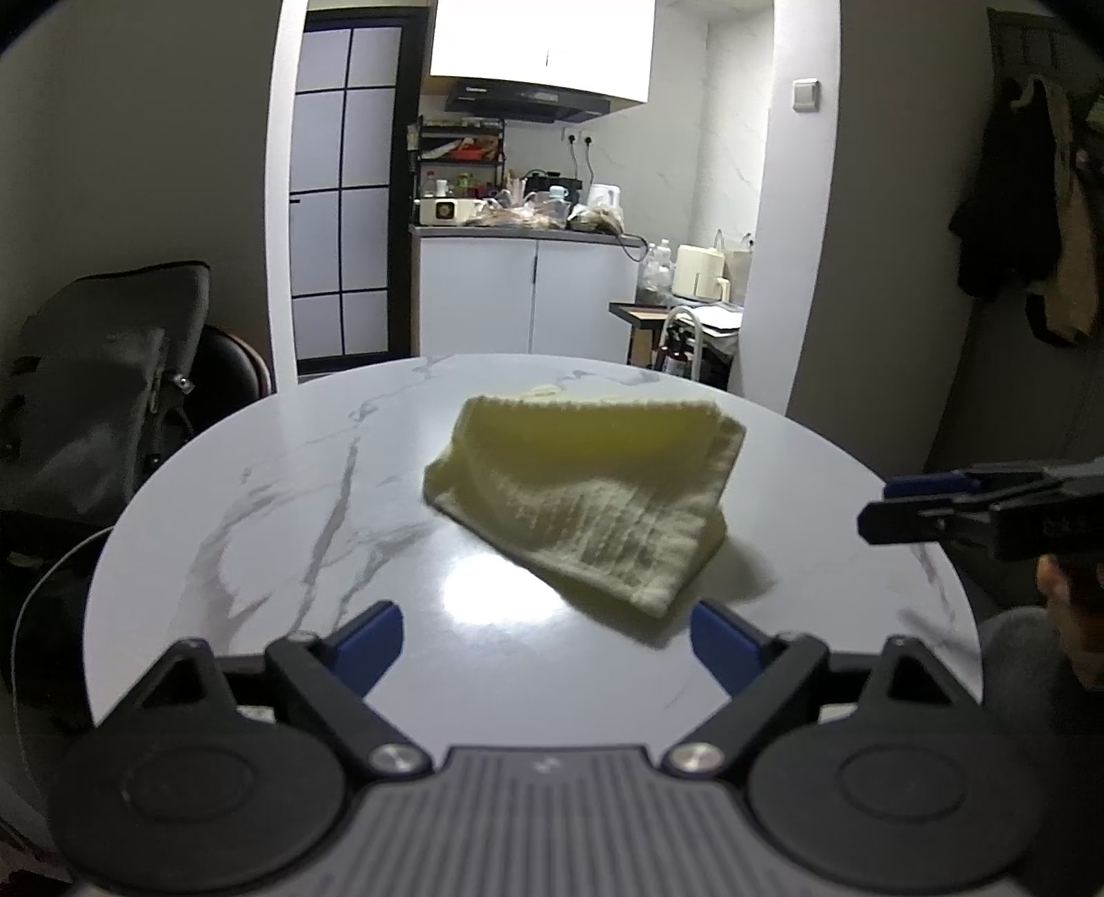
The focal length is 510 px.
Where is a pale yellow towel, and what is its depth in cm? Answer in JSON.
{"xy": [587, 497], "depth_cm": 24.8}
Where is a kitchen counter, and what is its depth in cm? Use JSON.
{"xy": [524, 303], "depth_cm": 203.5}
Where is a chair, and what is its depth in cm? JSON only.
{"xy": [228, 374], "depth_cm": 61.7}
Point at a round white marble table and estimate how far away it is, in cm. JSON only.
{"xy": [290, 524], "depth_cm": 25.3}
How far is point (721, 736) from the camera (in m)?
0.063
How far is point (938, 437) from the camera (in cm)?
146.5
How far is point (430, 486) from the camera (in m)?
0.288
